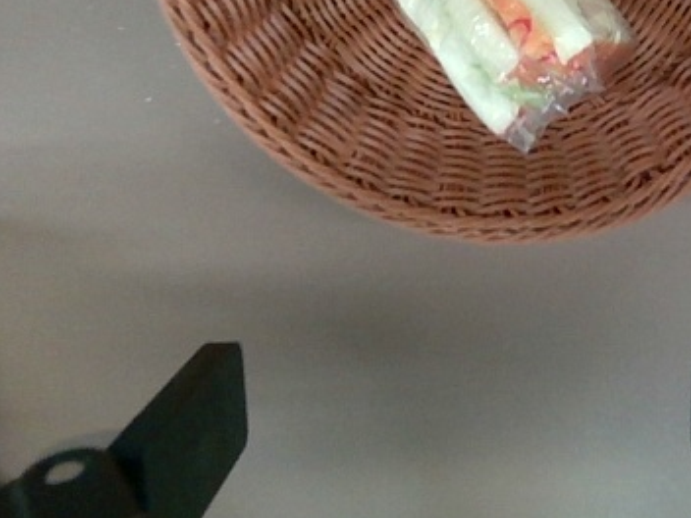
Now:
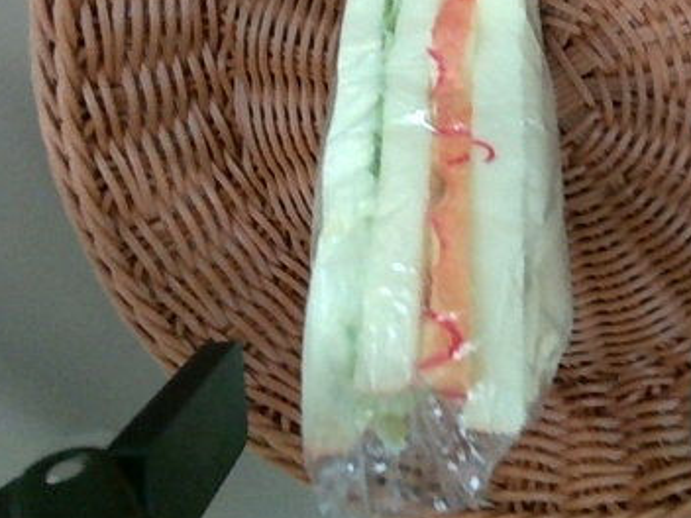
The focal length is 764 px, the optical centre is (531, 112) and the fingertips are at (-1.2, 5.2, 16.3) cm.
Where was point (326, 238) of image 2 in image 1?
[431, 39]
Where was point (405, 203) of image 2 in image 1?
out of view
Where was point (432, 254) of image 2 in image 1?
out of view
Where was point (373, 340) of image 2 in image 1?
[490, 58]
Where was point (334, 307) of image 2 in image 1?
[459, 61]
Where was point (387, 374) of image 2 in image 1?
[507, 65]
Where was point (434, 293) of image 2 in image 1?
[502, 14]
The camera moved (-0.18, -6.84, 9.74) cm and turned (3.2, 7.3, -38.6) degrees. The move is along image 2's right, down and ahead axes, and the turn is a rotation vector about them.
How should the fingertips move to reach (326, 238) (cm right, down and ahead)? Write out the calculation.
Match in image 1: (431, 39)
Lens distortion: small
Corrected for the turn = (431, 39) rotated by (-3.2, -7.3, 38.6) degrees = (393, -1)
Disparity in y = -1 - 238 = -239 px
Pixels from centre = -1 - 112 = -113 px
Depth = (focal length * move down - pixels from centre * move ahead) / disparity = (764 * (-6.84) - (-113) * 9.74) / (-239) = (-5225.76 - (-1100.62)) / (-239) = -4125.14 / (-239) = 17.3 cm
Right of the camera = (x - centre x) * depth / focal length = (326 - 531) * 17.3 / 764 = -4.6 cm
Down from the camera = (y - centre y) * depth / focal length = (238 - 112) * 17.3 / 764 = 2.9 cm
From the fingertips = (right, down, depth) - fingertips = (-4.6, 2.9, 17.3) - (-1.2, 5.2, 16.3) = (-3.4, -2.3, 1.0) cm
Between the fingers? no
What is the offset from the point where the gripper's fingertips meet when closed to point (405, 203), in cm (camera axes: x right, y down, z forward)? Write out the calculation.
Match in image 1: out of view, so can't triangulate
Depth ≈ 17.1 cm
Right of the camera = (x - centre x) * depth / focal length = (405 - 531) * 17.1 / 764 = -2.8 cm
Down from the camera = (y - centre y) * depth / focal length = (203 - 112) * 17.1 / 764 = 2.0 cm
From the fingertips = (right, down, depth) - fingertips = (-2.8, 2.0, 17.1) - (-1.2, 5.2, 16.3) = (-1.6, -3.2, 0.8) cm
Between the fingers? no
